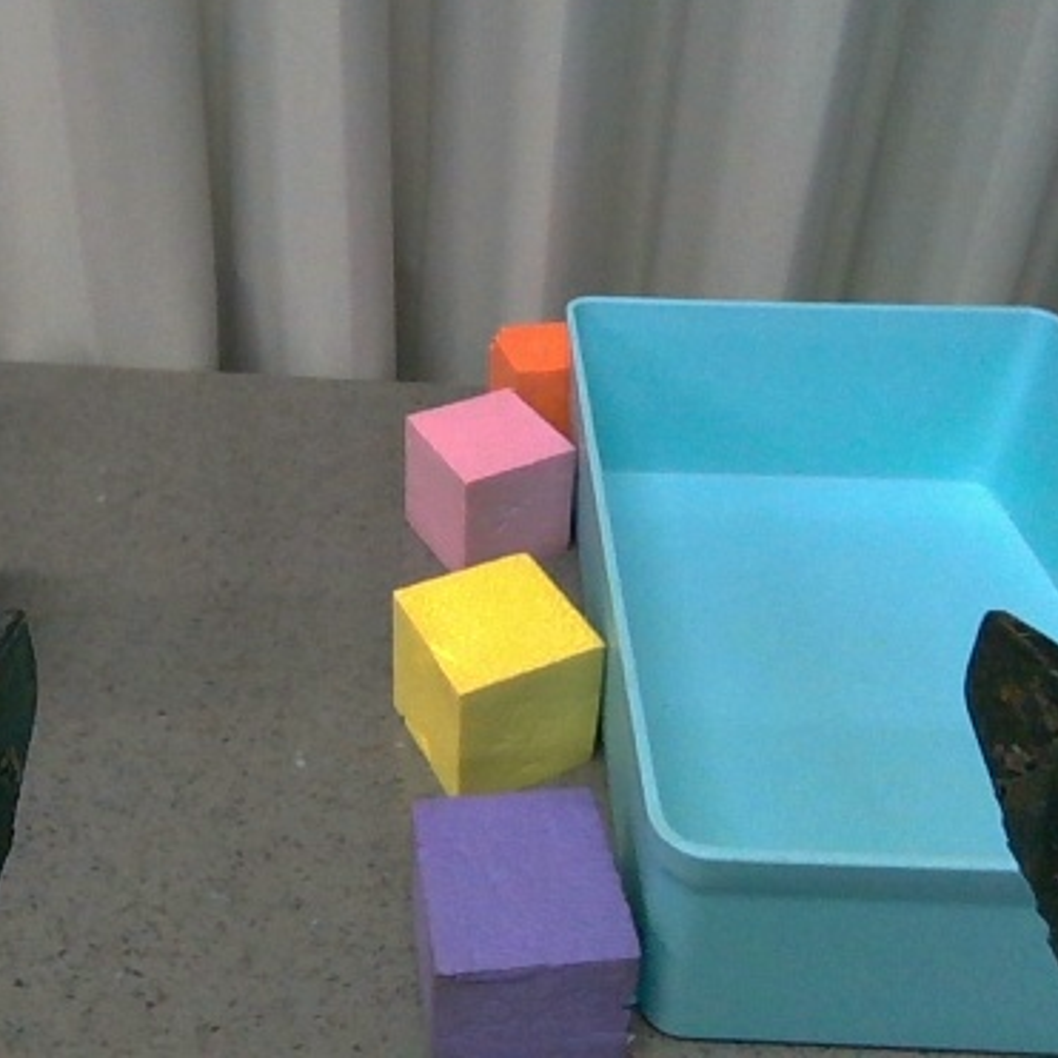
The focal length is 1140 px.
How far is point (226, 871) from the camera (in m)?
0.402
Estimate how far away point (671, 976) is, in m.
0.330
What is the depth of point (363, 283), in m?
0.680
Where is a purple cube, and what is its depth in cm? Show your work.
Position in the image: (526, 913)
Edges: (417, 934), (630, 919)
Size in pixels = √((630 - 417)² + (934 - 919)²) = 214 px
Actual size ≈ 6.1 cm
Depth = focal length · actual size / size in pixels = 1140 · 6.1 / 214 = 32.5 cm
